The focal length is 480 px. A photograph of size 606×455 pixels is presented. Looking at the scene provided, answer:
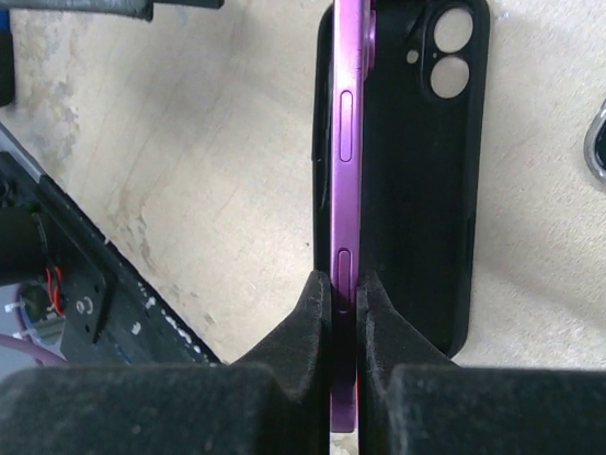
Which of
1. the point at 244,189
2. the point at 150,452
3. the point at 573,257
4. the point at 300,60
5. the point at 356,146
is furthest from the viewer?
the point at 244,189

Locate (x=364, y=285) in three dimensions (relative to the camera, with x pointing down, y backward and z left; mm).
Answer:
(15, -124, -16)

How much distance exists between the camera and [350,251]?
0.124 metres

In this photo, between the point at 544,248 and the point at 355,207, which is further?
the point at 544,248

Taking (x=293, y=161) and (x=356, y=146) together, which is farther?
(x=293, y=161)

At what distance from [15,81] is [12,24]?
0.046m

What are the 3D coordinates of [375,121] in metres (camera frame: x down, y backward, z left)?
(-0.047, -0.207, -0.032)

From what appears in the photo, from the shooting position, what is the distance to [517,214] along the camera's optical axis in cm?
17.5

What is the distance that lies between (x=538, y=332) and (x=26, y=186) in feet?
1.350

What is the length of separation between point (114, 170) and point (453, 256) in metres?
0.259

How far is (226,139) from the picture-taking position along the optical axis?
273 millimetres

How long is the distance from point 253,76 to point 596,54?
163 mm

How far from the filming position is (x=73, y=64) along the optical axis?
36.8cm

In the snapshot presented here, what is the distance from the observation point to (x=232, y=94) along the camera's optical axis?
0.265m

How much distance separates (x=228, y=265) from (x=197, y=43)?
12.9 centimetres

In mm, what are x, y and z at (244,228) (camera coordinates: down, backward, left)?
(1, -273, 32)

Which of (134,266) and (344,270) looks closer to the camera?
(344,270)

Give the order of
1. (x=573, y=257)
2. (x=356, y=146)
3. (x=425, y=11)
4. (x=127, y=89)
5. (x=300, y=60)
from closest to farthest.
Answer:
(x=356, y=146) < (x=573, y=257) < (x=425, y=11) < (x=300, y=60) < (x=127, y=89)

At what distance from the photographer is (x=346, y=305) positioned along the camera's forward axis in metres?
0.114

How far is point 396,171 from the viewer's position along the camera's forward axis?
204 mm

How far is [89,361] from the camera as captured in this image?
0.404 meters

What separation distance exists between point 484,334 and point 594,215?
65 mm

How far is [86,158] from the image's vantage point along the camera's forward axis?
0.377 meters
